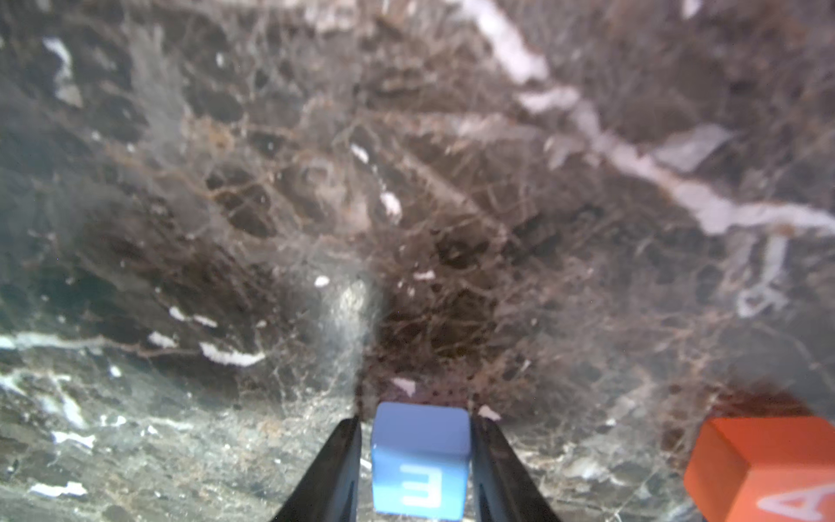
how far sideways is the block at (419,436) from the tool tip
1 millimetre right or so.
